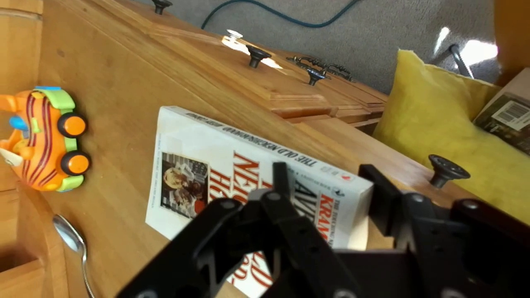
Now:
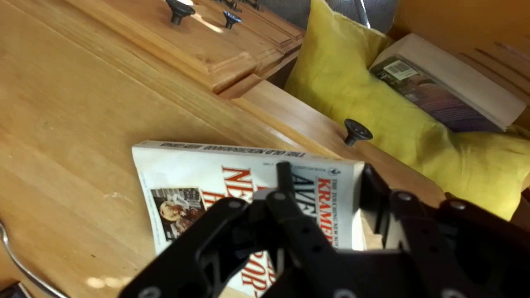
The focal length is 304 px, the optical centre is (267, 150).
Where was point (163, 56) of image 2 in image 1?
[230, 82]
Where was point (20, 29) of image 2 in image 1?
[125, 64]
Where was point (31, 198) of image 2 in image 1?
[109, 219]
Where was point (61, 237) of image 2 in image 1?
[123, 263]
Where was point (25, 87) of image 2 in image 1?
[121, 113]
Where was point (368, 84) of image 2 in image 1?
[473, 137]
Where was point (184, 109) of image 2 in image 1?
[235, 122]
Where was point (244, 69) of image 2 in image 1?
[314, 107]
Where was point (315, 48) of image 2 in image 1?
[402, 97]
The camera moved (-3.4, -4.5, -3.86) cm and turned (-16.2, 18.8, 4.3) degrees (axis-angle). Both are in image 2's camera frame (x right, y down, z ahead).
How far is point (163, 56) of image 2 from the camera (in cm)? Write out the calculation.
In image 1: (230, 82)
Lens distortion: small
Corrected for the turn = (230, 82) rotated by (16.2, -18.8, -4.3) degrees = (98, -24)
Parallax in y = -24 - 56 = -80 px
Pixels from centre = -24 - 150 = -174 px
Depth = (focal length * move down - pixels from centre * move ahead) / parallax = (304 * (-4.5) - (-174) * (-3.86)) / (-80) = (-1368 - 671.64) / (-80) = -2039.64 / (-80) = 25.5 cm
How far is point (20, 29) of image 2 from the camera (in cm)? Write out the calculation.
In image 1: (125, 64)
Lens distortion: small
Corrected for the turn = (125, 64) rotated by (16.2, -18.8, -4.3) degrees = (-79, -62)
Parallax in x = -79 - 20 = -99 px
Pixels from centre = -79 - 267 = -346 px
Depth = (focal length * move right - pixels from centre * move ahead) / parallax = (304 * (-3.4) - (-346) * (-3.86)) / (-99) = (-1033.6 - 1335.56) / (-99) = -2369.16 / (-99) = 23.9 cm
